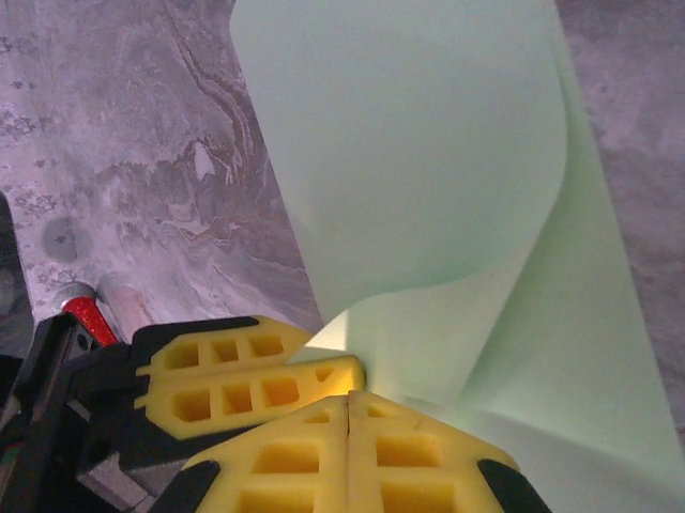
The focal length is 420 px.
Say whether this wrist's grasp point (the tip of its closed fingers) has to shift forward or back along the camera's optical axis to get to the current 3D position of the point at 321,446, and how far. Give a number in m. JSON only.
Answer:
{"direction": "back", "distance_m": 0.024}

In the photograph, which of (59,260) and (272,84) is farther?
(59,260)

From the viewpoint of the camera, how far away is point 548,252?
0.275 feet

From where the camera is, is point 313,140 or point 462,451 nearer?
point 462,451

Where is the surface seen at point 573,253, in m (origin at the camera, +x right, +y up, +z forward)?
(0.044, 0.001, 0.080)

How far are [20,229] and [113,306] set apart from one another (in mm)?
251

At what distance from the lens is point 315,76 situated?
12.5cm

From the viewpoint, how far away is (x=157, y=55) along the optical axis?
212 millimetres

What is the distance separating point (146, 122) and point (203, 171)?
0.261ft

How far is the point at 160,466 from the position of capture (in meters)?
0.096

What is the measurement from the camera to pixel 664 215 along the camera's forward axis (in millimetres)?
68

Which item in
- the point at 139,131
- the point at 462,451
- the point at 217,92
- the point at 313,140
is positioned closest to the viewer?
the point at 462,451

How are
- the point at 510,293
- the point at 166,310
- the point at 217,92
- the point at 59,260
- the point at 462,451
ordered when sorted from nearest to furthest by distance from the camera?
the point at 462,451
the point at 510,293
the point at 217,92
the point at 166,310
the point at 59,260

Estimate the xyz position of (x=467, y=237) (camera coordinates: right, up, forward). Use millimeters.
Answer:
(29, 5, 98)

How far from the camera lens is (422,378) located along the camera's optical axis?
0.389 ft

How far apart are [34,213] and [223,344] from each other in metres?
0.632

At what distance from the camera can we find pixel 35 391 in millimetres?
125

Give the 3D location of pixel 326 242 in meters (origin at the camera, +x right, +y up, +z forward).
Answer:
(-0.006, 0.005, 0.139)

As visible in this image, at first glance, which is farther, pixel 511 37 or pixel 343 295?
pixel 343 295

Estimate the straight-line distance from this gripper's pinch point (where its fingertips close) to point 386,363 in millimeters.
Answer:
35

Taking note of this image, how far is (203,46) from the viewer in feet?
0.564

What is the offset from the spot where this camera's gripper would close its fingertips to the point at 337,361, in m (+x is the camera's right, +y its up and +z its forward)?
(-0.003, 0.003, 0.035)

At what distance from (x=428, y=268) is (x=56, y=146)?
0.594 meters

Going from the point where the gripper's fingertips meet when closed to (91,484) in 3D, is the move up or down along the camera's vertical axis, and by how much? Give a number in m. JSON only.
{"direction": "down", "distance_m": 0.020}

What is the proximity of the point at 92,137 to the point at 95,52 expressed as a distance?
0.294ft

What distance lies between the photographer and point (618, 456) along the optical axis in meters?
0.082

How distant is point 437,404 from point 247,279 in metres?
0.107
